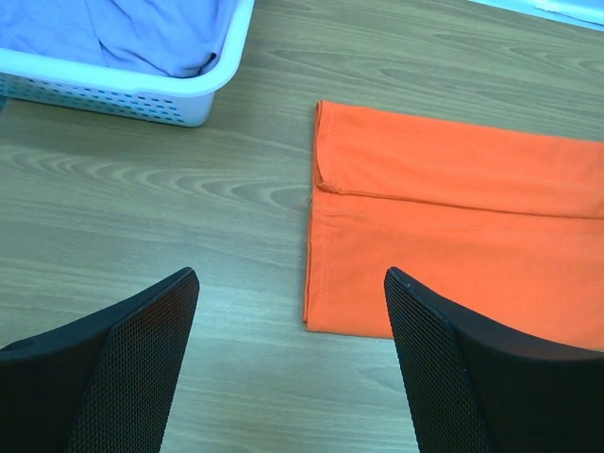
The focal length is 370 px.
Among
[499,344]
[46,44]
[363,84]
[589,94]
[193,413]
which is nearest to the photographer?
[499,344]

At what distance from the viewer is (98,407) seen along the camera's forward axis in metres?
0.080

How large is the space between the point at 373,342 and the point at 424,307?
0.228 metres

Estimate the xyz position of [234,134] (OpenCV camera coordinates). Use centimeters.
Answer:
(-6.9, -9.5, 36.1)

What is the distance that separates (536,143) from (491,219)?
0.119m

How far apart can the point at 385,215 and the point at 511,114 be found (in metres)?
0.209

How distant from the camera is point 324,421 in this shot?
0.960ft

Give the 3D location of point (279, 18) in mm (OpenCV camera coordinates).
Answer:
(-28, -241, 414)

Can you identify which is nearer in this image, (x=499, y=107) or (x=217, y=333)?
(x=217, y=333)

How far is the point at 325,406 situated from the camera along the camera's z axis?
11.66 inches

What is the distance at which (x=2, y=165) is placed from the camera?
0.321 meters

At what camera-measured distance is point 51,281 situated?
0.976 ft

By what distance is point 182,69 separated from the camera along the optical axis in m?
0.310

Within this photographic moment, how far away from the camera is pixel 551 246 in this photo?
370mm

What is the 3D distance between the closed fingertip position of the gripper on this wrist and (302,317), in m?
0.176

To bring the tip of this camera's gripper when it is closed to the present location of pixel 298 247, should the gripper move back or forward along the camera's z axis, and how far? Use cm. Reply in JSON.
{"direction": "forward", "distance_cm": 18.5}

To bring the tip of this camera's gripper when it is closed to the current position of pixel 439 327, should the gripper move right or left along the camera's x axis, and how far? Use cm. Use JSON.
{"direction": "right", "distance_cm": 4.0}

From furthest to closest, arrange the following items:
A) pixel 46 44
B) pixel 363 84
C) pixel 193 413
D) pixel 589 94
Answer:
pixel 589 94, pixel 363 84, pixel 46 44, pixel 193 413

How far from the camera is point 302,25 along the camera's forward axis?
0.415m

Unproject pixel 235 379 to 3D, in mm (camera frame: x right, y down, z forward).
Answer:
(-55, 118, 293)

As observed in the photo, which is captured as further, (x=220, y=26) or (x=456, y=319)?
(x=220, y=26)

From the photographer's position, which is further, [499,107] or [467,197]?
[499,107]

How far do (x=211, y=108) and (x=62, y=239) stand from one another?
0.593 feet

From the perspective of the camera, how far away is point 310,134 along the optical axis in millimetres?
373

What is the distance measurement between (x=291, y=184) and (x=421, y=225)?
13.1 centimetres

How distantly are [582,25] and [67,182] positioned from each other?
2.091 ft

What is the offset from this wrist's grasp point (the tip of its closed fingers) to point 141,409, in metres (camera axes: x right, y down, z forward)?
(-0.039, 0.032, -0.050)
